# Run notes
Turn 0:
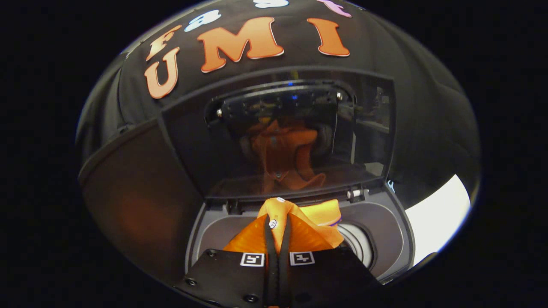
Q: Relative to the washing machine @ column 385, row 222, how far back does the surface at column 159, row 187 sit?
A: 3.6 cm
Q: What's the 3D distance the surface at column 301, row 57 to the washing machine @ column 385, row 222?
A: 67.3 cm
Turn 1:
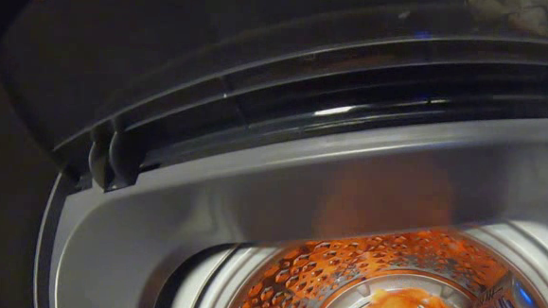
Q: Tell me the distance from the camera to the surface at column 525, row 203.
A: 9.6 cm
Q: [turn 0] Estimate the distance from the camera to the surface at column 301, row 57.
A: 42.8 cm
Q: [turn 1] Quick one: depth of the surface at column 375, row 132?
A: 10.9 cm
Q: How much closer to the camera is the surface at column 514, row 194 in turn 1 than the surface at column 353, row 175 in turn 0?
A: 11.4 cm
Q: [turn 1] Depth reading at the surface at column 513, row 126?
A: 8.6 cm
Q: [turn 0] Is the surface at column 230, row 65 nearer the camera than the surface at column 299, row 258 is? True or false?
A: False
